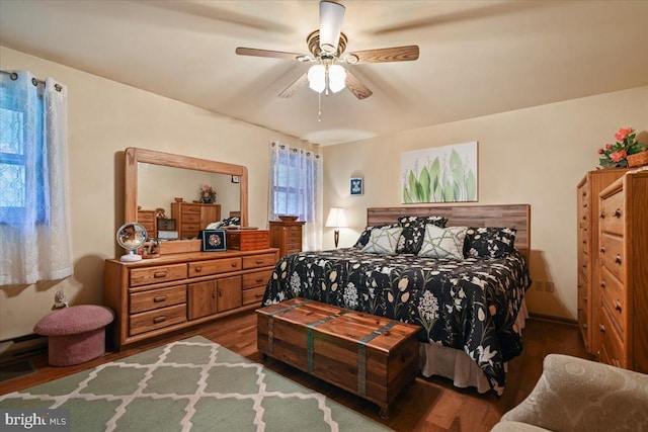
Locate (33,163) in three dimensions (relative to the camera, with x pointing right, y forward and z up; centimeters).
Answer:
(-228, 232, 41)

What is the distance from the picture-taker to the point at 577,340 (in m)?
2.71

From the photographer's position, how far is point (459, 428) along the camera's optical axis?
1577mm

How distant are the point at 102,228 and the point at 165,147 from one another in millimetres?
1048

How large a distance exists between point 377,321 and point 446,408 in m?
0.62

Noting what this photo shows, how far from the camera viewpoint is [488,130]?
364 cm

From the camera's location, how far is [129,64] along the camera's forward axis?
2.53m

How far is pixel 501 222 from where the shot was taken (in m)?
3.53

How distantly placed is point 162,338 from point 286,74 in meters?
2.71

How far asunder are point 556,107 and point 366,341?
3364 millimetres

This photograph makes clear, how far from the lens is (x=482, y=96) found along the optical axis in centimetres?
308

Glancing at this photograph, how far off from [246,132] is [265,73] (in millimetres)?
1538

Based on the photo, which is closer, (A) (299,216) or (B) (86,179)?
(B) (86,179)

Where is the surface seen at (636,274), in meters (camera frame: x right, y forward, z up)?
(1.22, 1.15, -0.23)

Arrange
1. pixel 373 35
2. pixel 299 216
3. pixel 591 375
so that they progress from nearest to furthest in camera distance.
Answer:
pixel 591 375
pixel 373 35
pixel 299 216

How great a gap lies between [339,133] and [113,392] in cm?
386

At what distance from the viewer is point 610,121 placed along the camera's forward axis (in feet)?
9.80

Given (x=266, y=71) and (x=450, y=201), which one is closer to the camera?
(x=266, y=71)

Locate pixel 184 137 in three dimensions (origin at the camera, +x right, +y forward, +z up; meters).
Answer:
(-1.62, 3.43, 0.92)

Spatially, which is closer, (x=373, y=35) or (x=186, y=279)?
(x=373, y=35)

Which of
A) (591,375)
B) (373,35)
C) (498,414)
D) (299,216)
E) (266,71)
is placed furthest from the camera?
(299,216)

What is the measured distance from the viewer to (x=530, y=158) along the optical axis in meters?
3.39

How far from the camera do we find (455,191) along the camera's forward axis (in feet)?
12.6
